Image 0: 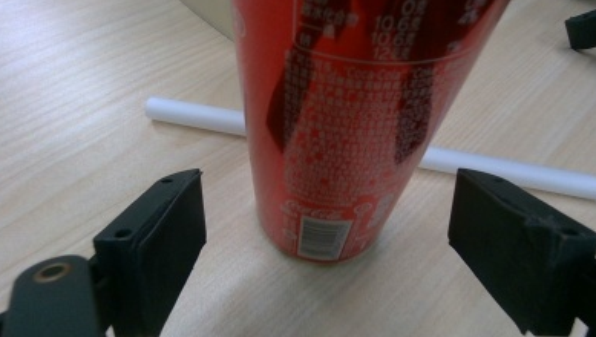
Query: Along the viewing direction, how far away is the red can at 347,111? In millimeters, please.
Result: 69 mm
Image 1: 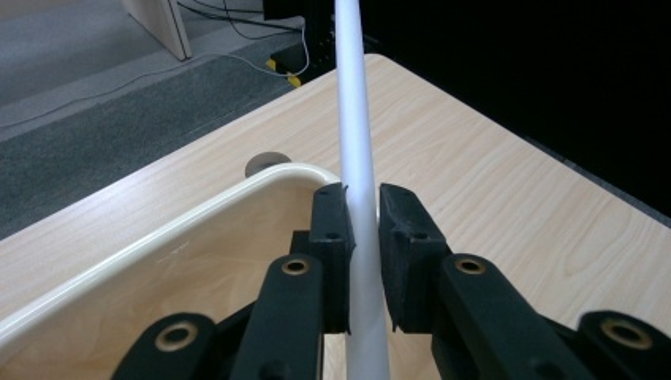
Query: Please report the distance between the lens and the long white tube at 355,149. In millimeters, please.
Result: 120 mm
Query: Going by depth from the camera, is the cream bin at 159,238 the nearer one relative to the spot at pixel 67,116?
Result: yes
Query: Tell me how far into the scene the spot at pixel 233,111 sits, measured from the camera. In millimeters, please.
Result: 1333 mm
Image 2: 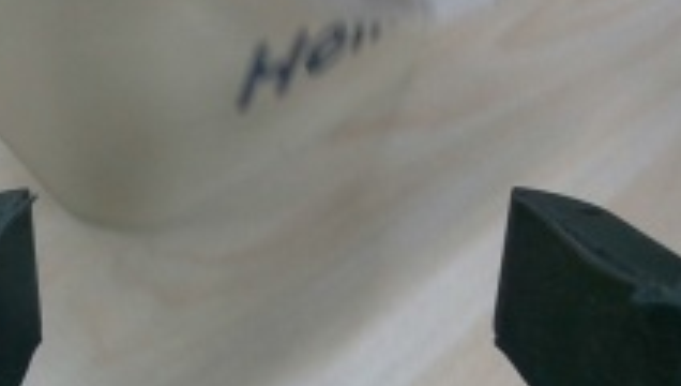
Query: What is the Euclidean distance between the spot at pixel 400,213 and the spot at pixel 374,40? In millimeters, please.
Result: 52 mm
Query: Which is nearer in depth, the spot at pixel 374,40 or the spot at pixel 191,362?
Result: the spot at pixel 191,362
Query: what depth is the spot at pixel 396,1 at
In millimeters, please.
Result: 134 mm
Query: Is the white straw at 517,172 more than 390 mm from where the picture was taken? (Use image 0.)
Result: no
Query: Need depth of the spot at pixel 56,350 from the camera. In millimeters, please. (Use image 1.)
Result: 127 mm
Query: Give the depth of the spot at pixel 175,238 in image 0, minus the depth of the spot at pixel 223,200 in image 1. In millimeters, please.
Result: -71 mm
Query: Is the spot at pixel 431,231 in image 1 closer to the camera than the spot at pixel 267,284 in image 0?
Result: yes
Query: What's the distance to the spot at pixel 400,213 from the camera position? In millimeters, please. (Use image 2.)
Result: 215 mm
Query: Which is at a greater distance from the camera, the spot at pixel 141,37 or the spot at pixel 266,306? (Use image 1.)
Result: the spot at pixel 141,37
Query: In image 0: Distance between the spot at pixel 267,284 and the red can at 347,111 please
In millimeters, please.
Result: 89 mm
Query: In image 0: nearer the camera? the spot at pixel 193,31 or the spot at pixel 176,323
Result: the spot at pixel 176,323
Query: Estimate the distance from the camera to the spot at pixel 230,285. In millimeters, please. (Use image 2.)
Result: 185 mm
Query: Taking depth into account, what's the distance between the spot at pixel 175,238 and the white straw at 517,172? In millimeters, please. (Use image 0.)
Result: 155 mm
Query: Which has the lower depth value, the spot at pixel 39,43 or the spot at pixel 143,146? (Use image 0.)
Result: the spot at pixel 143,146
